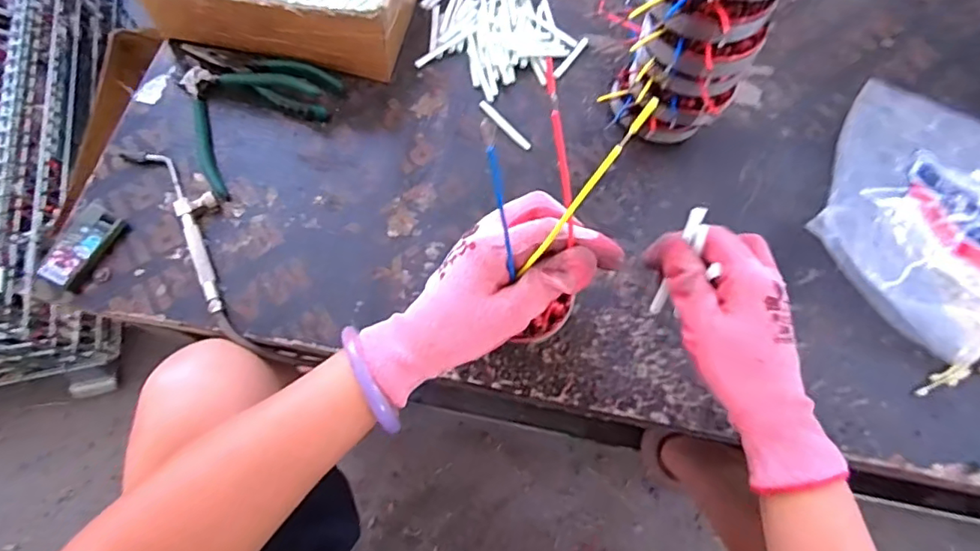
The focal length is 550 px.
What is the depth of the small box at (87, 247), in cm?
44.4
